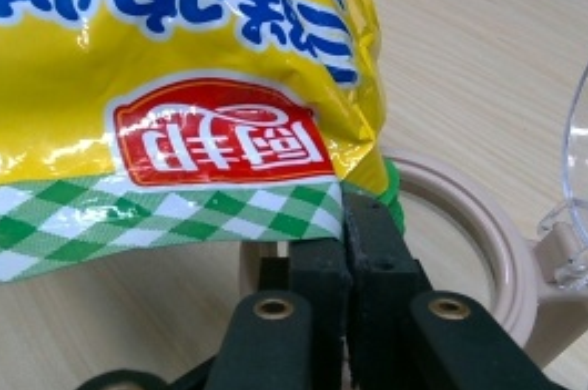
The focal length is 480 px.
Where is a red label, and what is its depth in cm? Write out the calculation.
Position in the image: (216, 129)
Edges: (116, 133), (316, 128)
Size in the image = sqrt((316 - 116)**2 + (133 - 128)**2) = 200 px
Actual size ~ 3.9 cm
Distance = focal length * actual size / size in the image = 480 * 3.9 / 200 = 9.4 cm
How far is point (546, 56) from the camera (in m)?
0.384
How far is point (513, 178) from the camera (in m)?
0.286
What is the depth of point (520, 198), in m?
0.275
